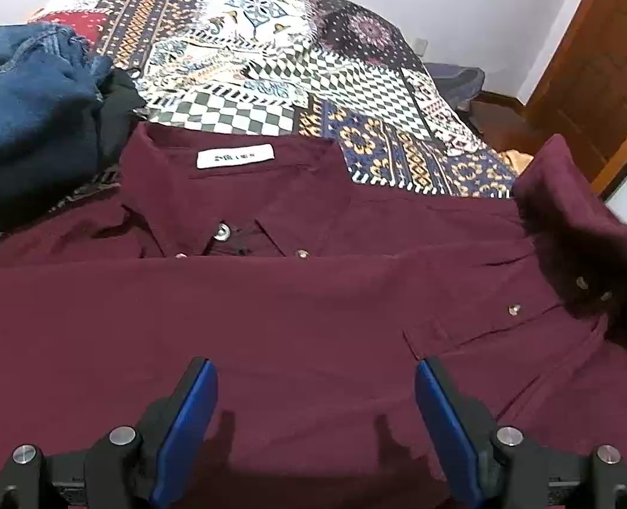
Input: How far back from the lens is point [611, 311]? In centimetres, please.
Output: 21.0 cm.
Input: distance camera point [393, 182]
In centimetres, please.
Output: It's about 37.1 cm away.
Input: Is point [530, 205] nearer than 50 cm to the camera or not? (yes/no)
Output: yes
Input: Along the viewing direction, how far away is point [72, 115]? In centimetres, please.
Output: About 18.8 cm from the camera.
Input: Depth check: which is nearer the camera, point [512, 73] or point [440, 298]?
Output: Point [440, 298].
Input: Find the depth of point [378, 179]. In centimetres, please.
Output: Roughly 36.8 cm.
Input: How far would I have to move to get from point [378, 179] to point [530, 205] in a straight line? In centimetres, please.
Output: roughly 15.7 cm
